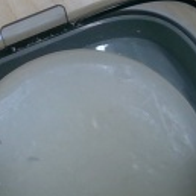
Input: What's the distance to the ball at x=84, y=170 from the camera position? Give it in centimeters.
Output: 7.5 cm from the camera.
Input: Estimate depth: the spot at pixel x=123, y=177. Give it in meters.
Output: Somewhere near 0.076 m.
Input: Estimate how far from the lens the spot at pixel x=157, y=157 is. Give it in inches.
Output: I'd estimate 3.1 in.
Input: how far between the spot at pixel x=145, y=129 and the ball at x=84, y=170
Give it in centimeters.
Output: Straight line: 1.7 cm.
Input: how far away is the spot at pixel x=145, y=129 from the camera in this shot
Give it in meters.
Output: It's 0.078 m away.
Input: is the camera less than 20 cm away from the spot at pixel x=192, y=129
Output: yes
